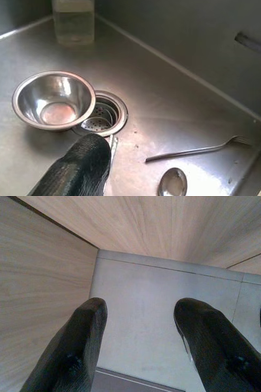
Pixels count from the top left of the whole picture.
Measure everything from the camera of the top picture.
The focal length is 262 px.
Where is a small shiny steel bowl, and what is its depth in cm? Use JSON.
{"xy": [53, 101], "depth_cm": 43.9}
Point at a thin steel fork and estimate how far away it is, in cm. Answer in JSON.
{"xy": [196, 149], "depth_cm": 43.6}
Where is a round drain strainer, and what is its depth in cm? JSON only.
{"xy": [102, 112], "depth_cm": 46.3}
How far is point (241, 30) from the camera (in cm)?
41.2
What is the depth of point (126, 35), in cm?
57.6
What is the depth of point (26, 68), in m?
0.49
